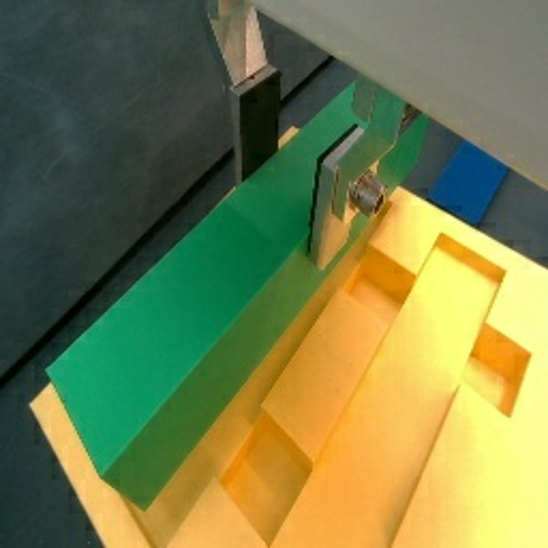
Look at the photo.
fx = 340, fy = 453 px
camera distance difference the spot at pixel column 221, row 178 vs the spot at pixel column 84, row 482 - 0.179 meters
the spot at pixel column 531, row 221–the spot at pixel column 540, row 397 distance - 0.168 meters
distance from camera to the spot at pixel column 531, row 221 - 0.277 meters
